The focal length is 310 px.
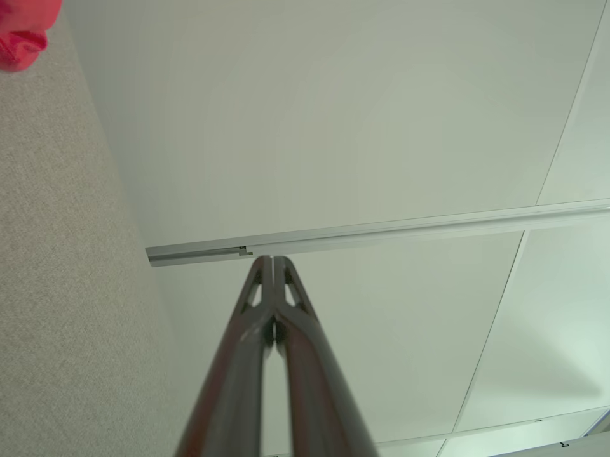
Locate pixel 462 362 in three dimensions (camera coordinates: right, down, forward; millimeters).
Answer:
(580, 496, 1159)

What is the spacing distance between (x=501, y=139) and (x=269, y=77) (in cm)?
54.6

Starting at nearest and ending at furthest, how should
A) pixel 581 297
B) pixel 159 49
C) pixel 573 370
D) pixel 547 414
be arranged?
1. pixel 159 49
2. pixel 581 297
3. pixel 573 370
4. pixel 547 414

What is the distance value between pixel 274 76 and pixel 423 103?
0.315m

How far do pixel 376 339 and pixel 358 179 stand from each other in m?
0.564

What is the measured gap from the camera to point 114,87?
1.779 ft

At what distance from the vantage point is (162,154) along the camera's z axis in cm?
61.8

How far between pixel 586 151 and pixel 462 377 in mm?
873

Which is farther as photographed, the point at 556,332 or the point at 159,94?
the point at 556,332

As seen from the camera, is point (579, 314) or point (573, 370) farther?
point (573, 370)

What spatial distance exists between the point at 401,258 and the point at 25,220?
0.830 meters

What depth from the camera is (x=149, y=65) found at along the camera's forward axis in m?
0.538

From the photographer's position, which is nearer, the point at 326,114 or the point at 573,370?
the point at 326,114

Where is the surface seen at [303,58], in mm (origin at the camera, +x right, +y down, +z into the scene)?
(-4, -315, 588)

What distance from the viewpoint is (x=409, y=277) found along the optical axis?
91.8cm

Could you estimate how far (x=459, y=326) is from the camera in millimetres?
1056

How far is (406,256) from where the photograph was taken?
2.882 ft

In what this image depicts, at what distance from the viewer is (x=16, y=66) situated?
0.184 m

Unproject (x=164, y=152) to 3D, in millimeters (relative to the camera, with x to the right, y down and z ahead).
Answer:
(-285, -155, 617)

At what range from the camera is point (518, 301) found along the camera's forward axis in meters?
1.039

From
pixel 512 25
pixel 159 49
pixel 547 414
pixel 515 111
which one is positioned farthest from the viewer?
pixel 547 414

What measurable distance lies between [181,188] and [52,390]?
52.0cm

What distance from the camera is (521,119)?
729 mm
